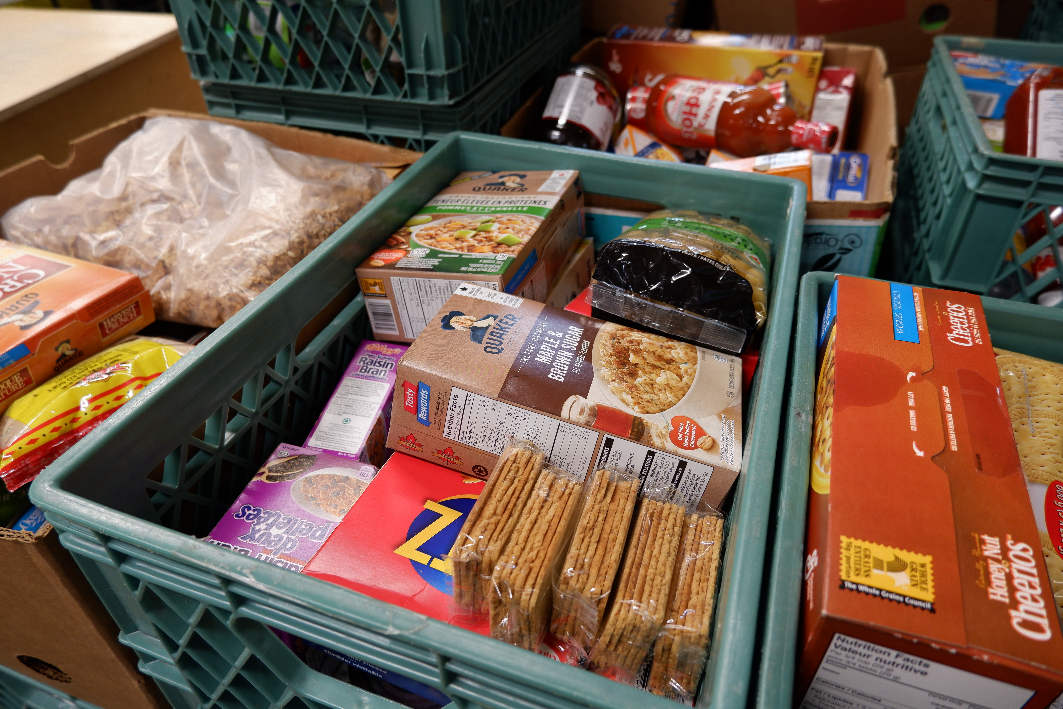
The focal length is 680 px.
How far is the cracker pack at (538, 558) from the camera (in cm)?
35.8
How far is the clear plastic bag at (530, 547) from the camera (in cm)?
35.8
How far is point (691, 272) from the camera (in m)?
0.485
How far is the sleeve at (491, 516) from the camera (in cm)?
36.7
